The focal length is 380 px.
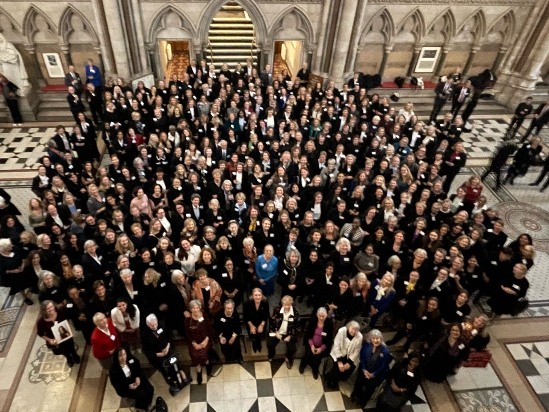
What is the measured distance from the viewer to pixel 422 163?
888 centimetres

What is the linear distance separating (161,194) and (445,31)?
43.9 feet

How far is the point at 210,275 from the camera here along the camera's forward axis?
21.5ft

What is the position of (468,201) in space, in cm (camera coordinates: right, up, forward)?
(430, 12, 871)

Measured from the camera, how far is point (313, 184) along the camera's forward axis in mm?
8247

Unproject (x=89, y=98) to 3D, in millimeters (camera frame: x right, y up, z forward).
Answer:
(-6050, 3499, 11825)

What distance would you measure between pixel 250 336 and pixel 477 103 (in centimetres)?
1487

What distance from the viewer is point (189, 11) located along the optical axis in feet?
42.8

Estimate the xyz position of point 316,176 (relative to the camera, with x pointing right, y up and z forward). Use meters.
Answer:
(0.90, 0.65, 8.19)

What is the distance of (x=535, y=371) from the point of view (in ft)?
23.7

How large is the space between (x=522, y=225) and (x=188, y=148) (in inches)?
355

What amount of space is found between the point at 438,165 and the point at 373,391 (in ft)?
17.4

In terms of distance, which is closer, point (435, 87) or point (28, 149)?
point (28, 149)

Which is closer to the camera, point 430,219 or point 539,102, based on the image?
point 430,219

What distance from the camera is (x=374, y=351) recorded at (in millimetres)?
5715

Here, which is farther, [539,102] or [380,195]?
[539,102]

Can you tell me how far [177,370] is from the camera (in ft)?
19.9

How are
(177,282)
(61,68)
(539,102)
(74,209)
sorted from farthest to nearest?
(539,102)
(61,68)
(74,209)
(177,282)

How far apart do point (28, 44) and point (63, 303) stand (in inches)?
446

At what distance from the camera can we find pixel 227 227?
7.49 m

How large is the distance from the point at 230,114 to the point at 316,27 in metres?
6.16

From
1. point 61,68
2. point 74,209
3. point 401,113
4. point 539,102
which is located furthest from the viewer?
point 539,102

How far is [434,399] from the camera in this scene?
6.62 metres
